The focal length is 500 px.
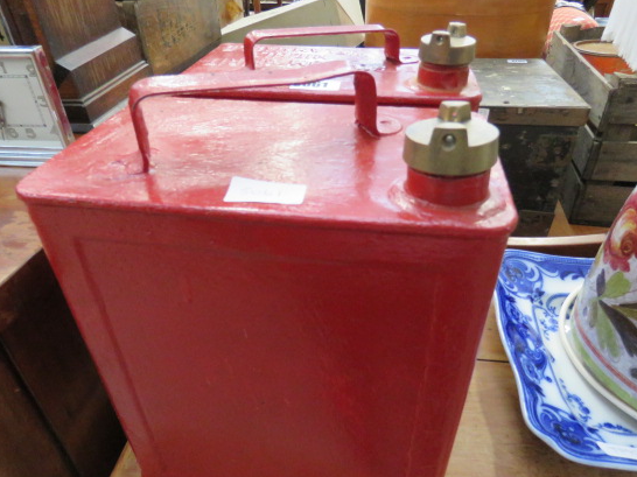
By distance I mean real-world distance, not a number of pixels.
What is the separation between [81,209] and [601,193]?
133cm

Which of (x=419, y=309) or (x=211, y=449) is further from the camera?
(x=211, y=449)

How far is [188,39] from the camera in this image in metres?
1.08

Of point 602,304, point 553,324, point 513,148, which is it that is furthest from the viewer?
point 513,148

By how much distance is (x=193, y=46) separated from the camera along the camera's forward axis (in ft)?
3.61

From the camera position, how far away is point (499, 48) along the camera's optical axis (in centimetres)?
144

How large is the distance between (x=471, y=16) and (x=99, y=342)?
1.34 m

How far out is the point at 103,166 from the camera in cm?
42

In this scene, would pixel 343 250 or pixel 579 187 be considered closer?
pixel 343 250

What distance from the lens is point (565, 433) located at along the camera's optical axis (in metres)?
0.58

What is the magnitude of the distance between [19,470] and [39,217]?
400 millimetres

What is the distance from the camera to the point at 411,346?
1.35 ft

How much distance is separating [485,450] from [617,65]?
49.6 inches

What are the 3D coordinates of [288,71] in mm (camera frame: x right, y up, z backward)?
(-24, 134, -409)

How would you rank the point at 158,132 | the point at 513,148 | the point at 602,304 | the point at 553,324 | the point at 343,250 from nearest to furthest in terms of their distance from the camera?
the point at 343,250
the point at 158,132
the point at 602,304
the point at 553,324
the point at 513,148

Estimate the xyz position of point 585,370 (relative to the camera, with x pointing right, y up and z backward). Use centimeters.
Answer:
(35, -17, -65)

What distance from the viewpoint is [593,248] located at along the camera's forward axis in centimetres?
87

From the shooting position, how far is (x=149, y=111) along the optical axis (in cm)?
54

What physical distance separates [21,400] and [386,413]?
17.6 inches

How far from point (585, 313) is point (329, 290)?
442mm

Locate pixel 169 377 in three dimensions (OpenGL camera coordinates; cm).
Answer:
(-15, -14, -49)

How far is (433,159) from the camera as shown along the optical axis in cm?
33
